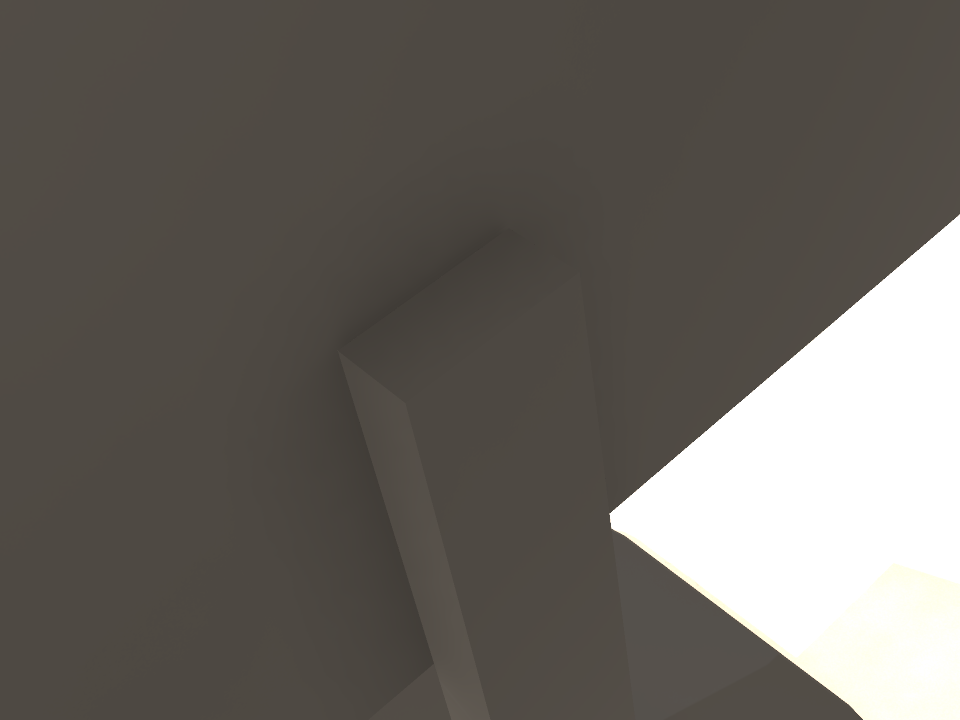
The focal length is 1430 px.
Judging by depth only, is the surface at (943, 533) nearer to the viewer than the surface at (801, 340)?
no
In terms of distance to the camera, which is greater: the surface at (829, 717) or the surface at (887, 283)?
surface at (887, 283)
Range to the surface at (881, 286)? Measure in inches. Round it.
28
